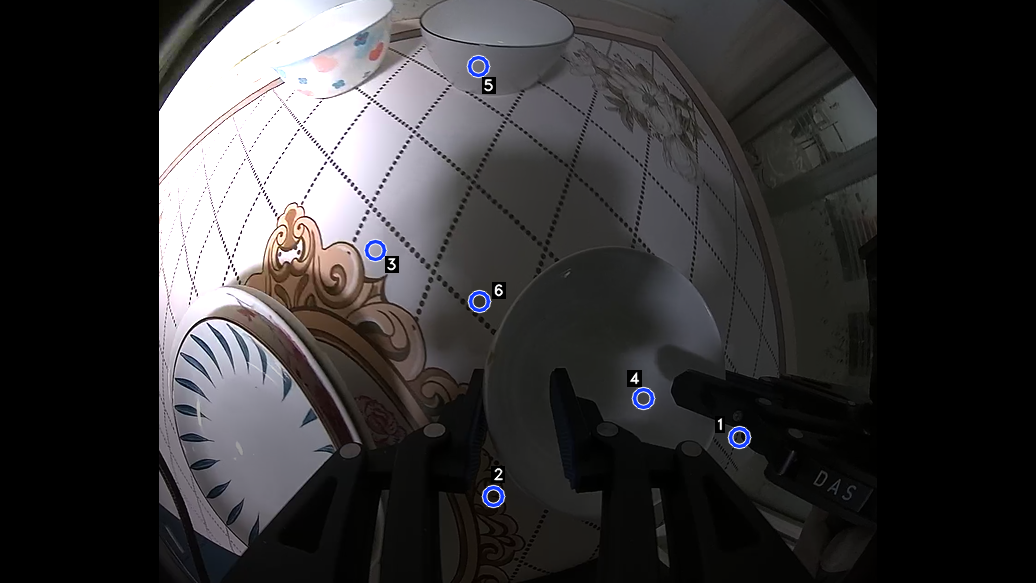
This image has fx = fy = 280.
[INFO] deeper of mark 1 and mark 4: Mark 1.
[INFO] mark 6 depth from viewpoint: 6.3 inches.
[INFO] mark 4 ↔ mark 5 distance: 9.3 inches.
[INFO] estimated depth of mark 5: 5.9 inches.
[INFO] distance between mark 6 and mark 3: 2.8 inches.
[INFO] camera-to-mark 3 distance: 6.0 inches.
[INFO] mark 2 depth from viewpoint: 5.5 inches.
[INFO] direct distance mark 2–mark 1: 8.9 inches.
